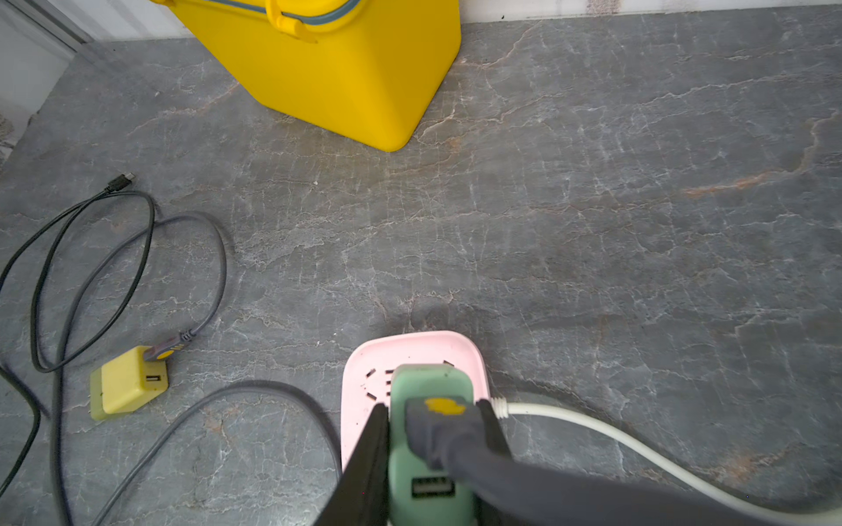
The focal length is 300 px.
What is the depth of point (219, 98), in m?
0.37
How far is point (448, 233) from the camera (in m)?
0.25
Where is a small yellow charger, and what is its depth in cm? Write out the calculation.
Location: (130, 380)
Edges: (112, 360), (138, 408)
Span in the image = sqrt((138 - 112)**2 + (408 - 360)**2) = 55 px
True span ~ 4.4 cm
Depth = focal length * true span / span in the image = 300 * 4.4 / 55 = 24.0 cm
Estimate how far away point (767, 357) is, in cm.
18.0
